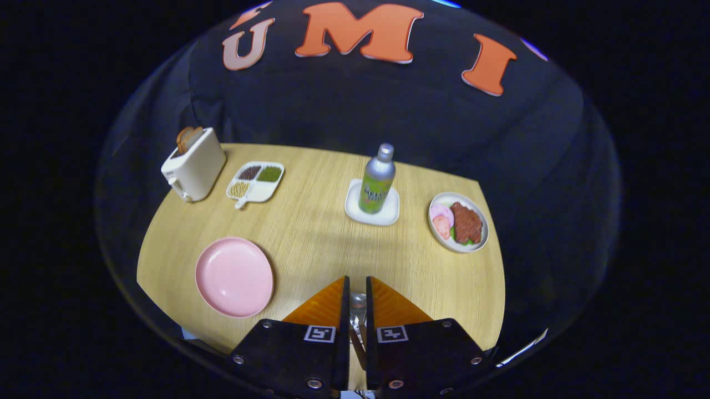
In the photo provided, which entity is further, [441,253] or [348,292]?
[441,253]

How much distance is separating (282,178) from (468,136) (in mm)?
621

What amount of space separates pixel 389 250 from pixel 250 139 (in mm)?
867

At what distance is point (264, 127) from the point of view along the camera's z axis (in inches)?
25.82

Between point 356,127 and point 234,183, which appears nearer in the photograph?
point 234,183

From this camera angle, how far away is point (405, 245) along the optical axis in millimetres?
394

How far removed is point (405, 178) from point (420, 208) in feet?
0.400

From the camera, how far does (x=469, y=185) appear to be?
543mm

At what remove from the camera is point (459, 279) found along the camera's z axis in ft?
1.142

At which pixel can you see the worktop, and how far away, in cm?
(311,221), 41.3 cm

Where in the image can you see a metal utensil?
[358, 311]

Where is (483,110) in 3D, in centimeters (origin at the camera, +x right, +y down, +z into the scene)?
(38.7, -34.5, 38.7)

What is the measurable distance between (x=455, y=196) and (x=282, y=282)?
0.506 m

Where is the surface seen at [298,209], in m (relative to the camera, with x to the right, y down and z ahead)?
(-0.148, 0.008, 0.429)

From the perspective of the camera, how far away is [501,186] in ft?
1.960

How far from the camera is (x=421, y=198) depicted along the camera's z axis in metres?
0.484

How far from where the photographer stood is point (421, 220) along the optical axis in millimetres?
438

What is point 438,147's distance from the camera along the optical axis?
0.568m
